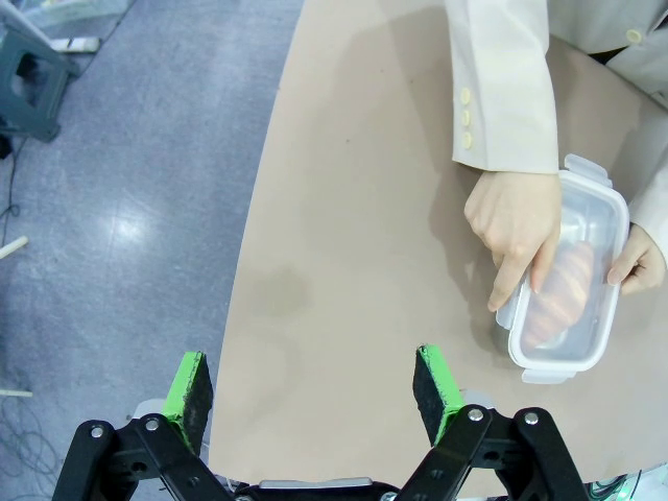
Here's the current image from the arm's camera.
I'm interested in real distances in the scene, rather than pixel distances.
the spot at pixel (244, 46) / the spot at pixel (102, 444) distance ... 135.2 centimeters.
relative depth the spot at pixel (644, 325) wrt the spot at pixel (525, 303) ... 7.7 centimeters.
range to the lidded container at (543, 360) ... 33.0 centimeters.
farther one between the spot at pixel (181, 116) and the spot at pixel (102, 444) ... The spot at pixel (181, 116).
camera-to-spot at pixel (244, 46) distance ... 115.6 centimeters.
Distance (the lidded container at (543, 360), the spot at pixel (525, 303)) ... 6.8 centimeters.
